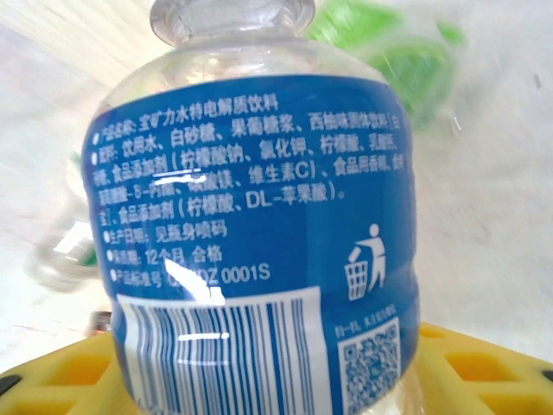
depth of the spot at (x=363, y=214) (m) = 0.06
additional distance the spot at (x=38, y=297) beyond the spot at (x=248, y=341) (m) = 0.23
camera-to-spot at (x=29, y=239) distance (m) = 0.31
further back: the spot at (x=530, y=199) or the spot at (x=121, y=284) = spot at (x=530, y=199)
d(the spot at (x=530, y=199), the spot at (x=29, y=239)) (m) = 0.38
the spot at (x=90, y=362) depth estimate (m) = 0.07
